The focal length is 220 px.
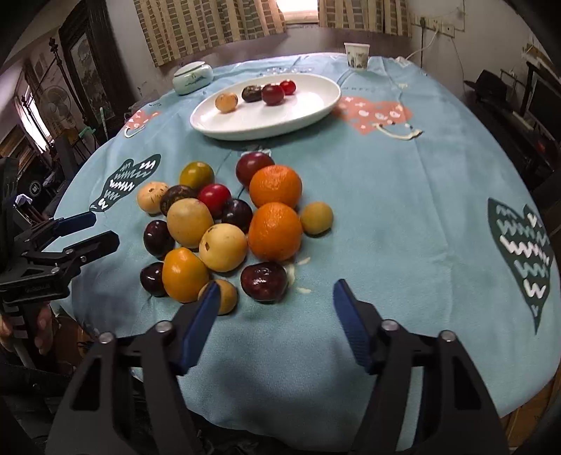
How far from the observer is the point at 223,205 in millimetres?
189

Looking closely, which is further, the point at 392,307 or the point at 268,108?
the point at 268,108

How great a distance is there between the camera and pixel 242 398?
108 mm

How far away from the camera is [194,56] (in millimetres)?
978

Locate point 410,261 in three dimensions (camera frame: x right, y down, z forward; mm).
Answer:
(106, 26, 146)

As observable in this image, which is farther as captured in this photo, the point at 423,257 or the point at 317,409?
the point at 423,257

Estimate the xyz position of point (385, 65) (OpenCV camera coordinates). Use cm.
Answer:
(32.8, -49.8, 45.3)

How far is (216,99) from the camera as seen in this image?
0.33 metres

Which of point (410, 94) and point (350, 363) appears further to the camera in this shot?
point (410, 94)

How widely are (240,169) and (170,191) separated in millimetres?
74

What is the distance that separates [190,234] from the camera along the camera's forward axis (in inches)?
6.68

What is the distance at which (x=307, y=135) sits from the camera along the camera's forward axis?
0.27 m

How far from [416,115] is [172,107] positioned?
1.905 ft

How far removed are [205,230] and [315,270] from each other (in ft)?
0.31

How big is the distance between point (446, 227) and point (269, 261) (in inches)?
6.41

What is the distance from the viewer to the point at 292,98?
0.34 m

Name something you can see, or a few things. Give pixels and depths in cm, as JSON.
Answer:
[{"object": "red tomato", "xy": [214, 196], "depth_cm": 19.2}]

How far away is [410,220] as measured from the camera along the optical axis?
0.17 meters
